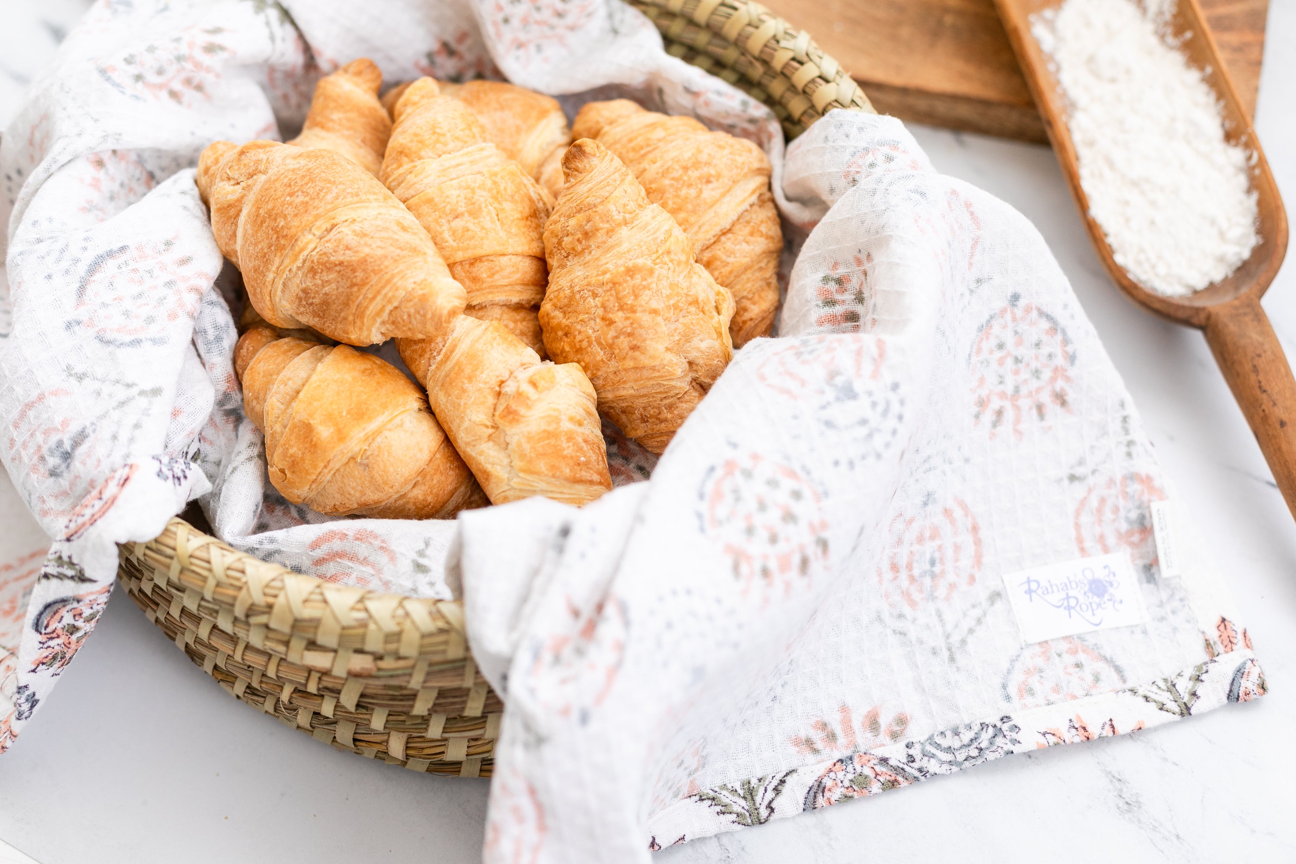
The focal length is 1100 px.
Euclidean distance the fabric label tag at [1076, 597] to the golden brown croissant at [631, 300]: 19cm.
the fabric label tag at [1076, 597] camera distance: 39cm.
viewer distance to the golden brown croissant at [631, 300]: 37cm.
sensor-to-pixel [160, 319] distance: 36cm.
